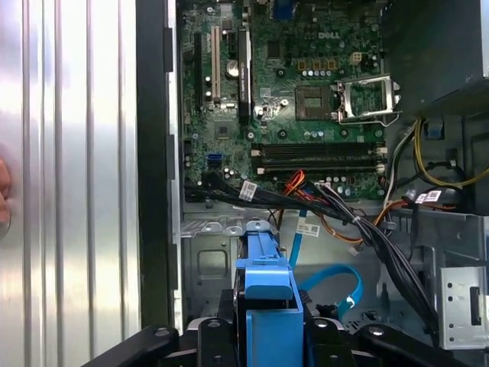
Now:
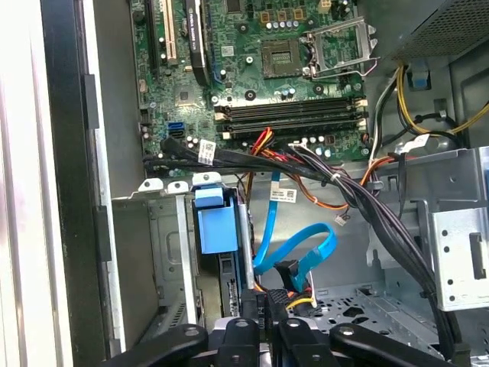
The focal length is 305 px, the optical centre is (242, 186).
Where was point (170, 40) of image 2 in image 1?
[216, 80]
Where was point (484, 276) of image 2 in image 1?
[479, 323]
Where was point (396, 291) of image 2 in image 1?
[399, 319]
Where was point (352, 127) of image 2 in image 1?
[372, 170]
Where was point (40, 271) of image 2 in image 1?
[81, 275]
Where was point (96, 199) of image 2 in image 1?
[169, 238]
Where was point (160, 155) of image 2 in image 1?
[199, 183]
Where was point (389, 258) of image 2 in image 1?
[397, 293]
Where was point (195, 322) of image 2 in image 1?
hidden
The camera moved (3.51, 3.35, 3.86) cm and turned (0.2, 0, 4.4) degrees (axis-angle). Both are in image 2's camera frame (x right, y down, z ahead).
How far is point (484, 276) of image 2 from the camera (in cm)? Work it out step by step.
Match in image 1: (479, 323)
Lens distortion: small
Without the rotation = (479, 323) rotated by (-0.2, 0, -4.4) degrees = (489, 306)
Shift in y = 306 - 276 = 30 px
Pixels from centre = 306 - 186 = 120 px
Depth = (focal length · move down - pixels from centre · move ahead) / shift = (305 · 3.35 - 120 · 3.86) / 30 = (1021.75 - 463.2) / 30 = 558.55 / 30 = 18.6 cm
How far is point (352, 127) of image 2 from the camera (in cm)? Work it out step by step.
Match in image 1: (372, 170)
Lens distortion: small
Without the rotation = (372, 170) rotated by (-0.2, 0, -4.4) degrees = (370, 161)
Shift in y = 161 - 127 = 34 px
Pixels from centre = 161 - 186 = -25 px
Depth = (focal length · move down - pixels from centre · move ahead) / shift = (305 · 3.35 - (-25) · 3.86) / 34 = (1021.75 - (-96.5)) / 34 = 1118.25 / 34 = 32.9 cm
